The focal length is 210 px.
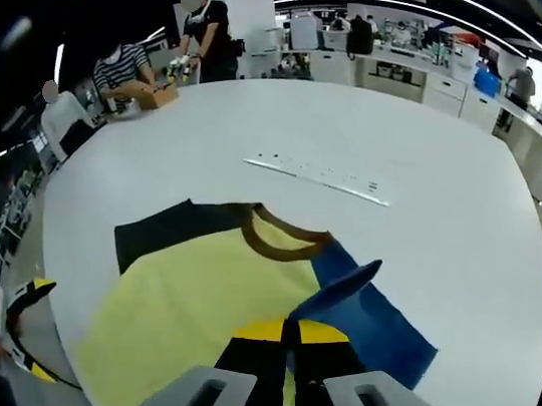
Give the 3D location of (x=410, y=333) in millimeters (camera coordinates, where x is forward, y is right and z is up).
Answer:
(169, 156, -147)

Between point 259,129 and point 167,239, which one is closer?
point 167,239

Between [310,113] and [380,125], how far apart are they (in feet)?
0.64

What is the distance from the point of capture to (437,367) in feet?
0.42

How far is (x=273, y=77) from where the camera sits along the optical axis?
2.19 metres

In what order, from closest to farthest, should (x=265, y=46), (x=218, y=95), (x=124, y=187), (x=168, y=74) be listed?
1. (x=124, y=187)
2. (x=218, y=95)
3. (x=168, y=74)
4. (x=265, y=46)

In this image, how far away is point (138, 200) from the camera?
0.41 meters

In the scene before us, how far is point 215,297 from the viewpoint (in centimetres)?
23.9

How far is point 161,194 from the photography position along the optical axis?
1.336 ft

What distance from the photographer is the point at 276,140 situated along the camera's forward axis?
1.536 feet

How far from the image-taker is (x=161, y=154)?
0.54 meters

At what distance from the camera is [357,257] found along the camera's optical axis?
0.25 m

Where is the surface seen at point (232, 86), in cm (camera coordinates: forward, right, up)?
(90.3, -19.3, 56.1)

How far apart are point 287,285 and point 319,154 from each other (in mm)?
270

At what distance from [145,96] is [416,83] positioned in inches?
176.33

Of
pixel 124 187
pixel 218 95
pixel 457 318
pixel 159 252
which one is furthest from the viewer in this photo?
pixel 218 95

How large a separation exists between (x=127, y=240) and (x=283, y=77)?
240.0 centimetres

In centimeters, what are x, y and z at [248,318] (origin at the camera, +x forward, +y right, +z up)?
(21.6, -2.8, -13.0)

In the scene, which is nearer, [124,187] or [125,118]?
[124,187]

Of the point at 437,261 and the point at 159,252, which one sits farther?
the point at 159,252

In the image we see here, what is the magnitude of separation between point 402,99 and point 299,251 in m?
0.72

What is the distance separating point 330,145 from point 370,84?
4.02 meters

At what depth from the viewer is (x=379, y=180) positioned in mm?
339
